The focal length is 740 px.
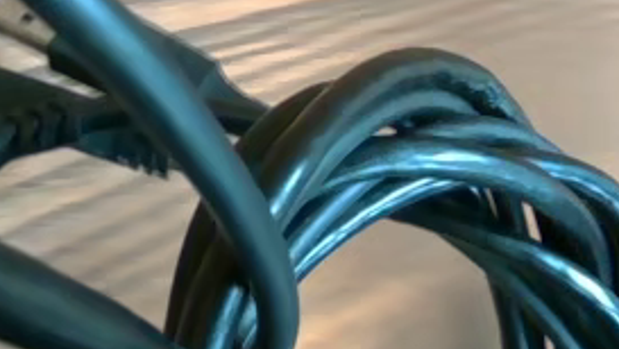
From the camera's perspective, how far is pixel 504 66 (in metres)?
0.360

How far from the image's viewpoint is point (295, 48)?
219 mm

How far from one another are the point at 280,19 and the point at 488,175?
0.117m

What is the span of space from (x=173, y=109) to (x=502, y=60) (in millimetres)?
312

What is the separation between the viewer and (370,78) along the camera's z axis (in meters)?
0.101

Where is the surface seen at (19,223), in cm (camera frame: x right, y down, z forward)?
(-5.8, 1.0, 14.1)

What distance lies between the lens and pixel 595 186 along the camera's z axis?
0.132 meters

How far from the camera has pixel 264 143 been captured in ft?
0.307

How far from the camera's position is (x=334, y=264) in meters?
0.236

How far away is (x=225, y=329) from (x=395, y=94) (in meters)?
0.040

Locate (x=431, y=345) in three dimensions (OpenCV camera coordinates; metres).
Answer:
(0.046, 0.066, 0.293)

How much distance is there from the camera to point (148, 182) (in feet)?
0.557

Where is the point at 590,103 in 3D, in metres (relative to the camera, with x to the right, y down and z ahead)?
(0.172, -0.045, 0.481)

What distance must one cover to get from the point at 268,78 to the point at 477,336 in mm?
175

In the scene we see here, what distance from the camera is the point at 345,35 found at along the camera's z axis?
24.2 centimetres

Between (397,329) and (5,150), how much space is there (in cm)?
18.1

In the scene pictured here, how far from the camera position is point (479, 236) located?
0.119 meters
